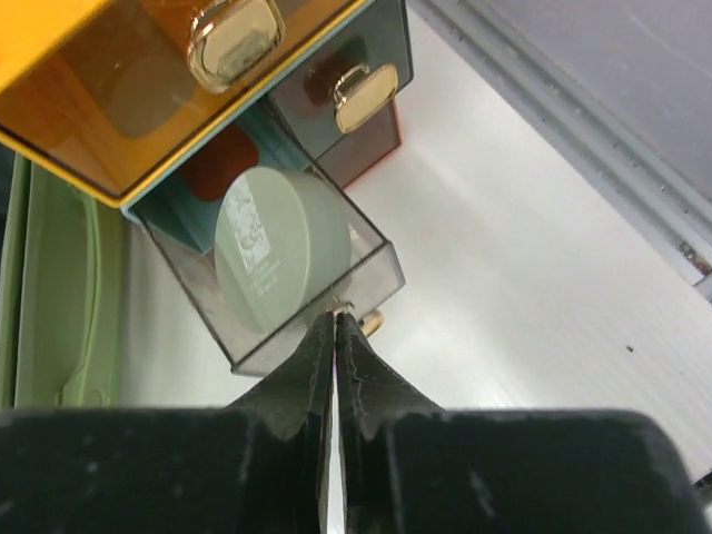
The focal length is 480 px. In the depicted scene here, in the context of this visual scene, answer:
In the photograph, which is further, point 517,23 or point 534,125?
point 517,23

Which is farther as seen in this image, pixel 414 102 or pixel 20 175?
pixel 414 102

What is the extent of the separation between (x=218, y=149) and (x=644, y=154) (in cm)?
30.1

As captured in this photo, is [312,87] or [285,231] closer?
[285,231]

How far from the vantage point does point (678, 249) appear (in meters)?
0.328

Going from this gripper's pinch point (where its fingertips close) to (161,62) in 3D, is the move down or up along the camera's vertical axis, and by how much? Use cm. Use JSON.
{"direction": "up", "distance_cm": 9.2}

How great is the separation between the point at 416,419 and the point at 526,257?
309mm

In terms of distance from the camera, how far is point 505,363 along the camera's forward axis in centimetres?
30.7

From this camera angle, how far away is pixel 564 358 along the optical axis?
301 mm

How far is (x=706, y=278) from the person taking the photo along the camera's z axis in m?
0.315

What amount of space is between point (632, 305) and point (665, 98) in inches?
5.77

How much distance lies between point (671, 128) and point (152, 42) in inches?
13.51

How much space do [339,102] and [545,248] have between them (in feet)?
0.568

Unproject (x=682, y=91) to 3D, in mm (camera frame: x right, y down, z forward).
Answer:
(211, -114, 317)

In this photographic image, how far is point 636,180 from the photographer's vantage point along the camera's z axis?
34.9cm

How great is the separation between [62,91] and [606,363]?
310 millimetres

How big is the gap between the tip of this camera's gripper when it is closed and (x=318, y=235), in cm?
5.2

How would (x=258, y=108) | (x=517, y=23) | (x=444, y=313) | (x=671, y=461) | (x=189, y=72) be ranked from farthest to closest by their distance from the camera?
(x=517, y=23)
(x=444, y=313)
(x=258, y=108)
(x=189, y=72)
(x=671, y=461)

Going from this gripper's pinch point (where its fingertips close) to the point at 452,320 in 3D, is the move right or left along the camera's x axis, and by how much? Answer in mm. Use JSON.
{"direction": "right", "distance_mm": 70}

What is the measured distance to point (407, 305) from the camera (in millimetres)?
328

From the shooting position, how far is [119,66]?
16.4 centimetres

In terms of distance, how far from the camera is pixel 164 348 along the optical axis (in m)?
0.350

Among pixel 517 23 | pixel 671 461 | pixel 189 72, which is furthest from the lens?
pixel 517 23

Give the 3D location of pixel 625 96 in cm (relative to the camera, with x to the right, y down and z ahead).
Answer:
(20.0, -12.7, 36.1)

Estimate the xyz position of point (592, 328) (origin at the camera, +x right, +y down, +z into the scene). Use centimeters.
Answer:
(14.7, 3.8, 30.3)

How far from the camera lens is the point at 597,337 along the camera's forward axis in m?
0.301

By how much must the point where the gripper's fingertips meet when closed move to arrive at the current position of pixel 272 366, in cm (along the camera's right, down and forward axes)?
(-2.7, 2.3, 4.3)
